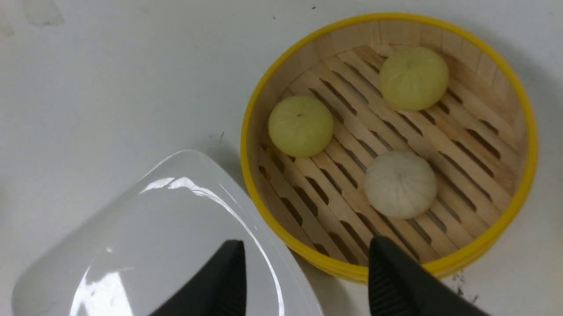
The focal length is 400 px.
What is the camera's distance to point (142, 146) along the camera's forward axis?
0.442 metres

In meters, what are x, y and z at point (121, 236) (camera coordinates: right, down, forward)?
(-0.166, 0.070, 0.394)

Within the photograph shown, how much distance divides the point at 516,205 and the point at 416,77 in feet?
0.396

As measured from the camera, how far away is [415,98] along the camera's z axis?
321mm

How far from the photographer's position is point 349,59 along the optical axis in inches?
15.19

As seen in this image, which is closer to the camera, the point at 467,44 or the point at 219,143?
the point at 467,44

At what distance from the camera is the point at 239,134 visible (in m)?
0.416

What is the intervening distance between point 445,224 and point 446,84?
4.47 inches

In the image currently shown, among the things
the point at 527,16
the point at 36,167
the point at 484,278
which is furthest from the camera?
the point at 36,167

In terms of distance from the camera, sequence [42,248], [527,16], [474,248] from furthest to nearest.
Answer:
1. [42,248]
2. [527,16]
3. [474,248]

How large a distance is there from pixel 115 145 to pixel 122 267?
145 millimetres

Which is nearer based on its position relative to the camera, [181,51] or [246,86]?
[246,86]

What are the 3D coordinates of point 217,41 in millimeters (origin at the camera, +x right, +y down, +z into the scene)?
(-86, -148, 478)

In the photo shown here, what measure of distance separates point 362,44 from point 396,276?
0.322 m

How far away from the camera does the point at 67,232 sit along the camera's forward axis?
41.9 cm

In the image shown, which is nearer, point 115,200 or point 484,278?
point 484,278

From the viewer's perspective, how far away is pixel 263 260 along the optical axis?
34.5 cm

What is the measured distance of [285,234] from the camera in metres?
0.293

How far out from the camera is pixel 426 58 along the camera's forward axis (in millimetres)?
323

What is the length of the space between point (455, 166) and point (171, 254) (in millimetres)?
261

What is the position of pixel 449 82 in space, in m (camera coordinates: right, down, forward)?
(0.138, -0.072, 0.348)

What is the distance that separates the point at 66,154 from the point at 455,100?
42.1 centimetres

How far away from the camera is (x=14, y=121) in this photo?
1.678 ft
